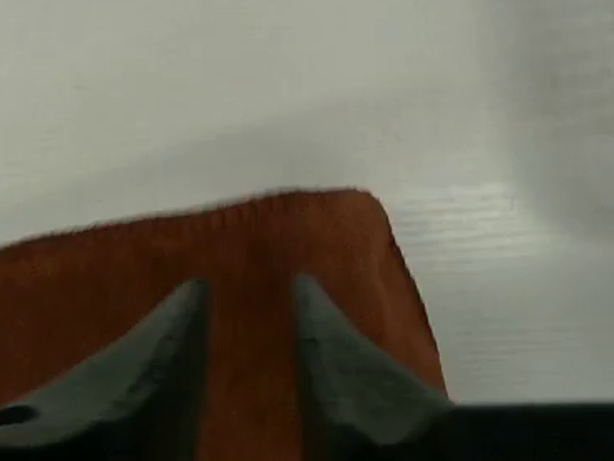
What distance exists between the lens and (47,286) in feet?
1.006

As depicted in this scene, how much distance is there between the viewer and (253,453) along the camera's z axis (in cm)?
27.7

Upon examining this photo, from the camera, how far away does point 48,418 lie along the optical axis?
0.237 ft

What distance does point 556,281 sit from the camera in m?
0.298

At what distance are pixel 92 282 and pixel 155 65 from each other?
112 millimetres

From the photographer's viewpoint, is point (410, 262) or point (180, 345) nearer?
point (180, 345)

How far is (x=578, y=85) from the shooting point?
30.5 centimetres

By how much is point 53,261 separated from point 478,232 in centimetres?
19.9

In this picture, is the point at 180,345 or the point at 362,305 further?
the point at 362,305

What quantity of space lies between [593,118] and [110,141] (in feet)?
0.752

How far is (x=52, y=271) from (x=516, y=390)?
0.220 meters

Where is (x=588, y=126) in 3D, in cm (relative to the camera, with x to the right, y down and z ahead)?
(12.8, -4.7, 30.3)

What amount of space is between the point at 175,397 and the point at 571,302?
23.9cm

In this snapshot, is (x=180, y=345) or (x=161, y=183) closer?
(x=180, y=345)

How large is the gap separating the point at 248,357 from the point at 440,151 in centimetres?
12.9

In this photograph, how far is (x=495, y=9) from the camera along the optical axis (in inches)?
12.23

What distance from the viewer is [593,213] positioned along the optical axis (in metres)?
0.299

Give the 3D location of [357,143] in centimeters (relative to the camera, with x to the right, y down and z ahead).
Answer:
(2.4, -4.1, 31.1)

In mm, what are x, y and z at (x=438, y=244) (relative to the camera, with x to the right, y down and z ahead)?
(60, 6, 304)

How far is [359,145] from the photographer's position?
0.311 meters

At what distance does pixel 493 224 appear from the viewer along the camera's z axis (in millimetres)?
303
